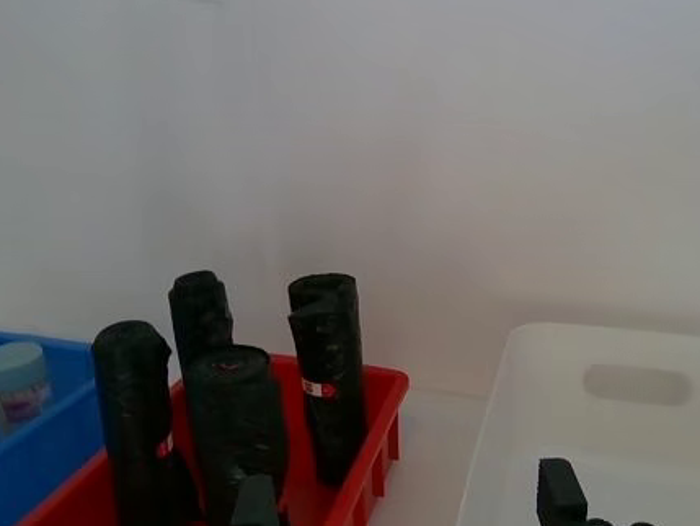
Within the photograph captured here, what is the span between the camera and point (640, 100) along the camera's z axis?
46.9 cm

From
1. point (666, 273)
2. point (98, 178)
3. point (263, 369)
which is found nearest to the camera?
point (263, 369)

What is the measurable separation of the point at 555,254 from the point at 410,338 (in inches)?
6.30

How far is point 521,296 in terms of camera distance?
0.555 metres

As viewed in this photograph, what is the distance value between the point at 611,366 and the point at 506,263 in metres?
0.127

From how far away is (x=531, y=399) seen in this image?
0.489 meters

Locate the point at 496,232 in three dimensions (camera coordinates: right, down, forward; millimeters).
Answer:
(126, -26, 544)

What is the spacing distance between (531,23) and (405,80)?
4.23 inches

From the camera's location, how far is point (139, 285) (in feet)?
2.290

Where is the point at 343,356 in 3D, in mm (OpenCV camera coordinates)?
(-4, 65, 444)

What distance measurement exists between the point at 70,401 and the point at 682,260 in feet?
1.602

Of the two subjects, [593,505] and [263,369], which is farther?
[593,505]

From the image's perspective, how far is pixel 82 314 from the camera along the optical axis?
2.425 ft

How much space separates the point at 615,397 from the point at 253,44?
1.367ft

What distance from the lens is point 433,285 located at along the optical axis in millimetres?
581

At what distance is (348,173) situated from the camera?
574mm

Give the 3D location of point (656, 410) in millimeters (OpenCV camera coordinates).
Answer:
(231, 111, 465)

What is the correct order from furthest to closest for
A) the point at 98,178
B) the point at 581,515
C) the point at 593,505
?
the point at 98,178 > the point at 593,505 > the point at 581,515

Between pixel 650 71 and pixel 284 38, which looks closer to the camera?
pixel 650 71

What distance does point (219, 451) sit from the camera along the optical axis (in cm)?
33.6

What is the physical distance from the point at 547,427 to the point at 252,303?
31.4cm

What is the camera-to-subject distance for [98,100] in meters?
0.635

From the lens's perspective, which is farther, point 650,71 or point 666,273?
point 666,273
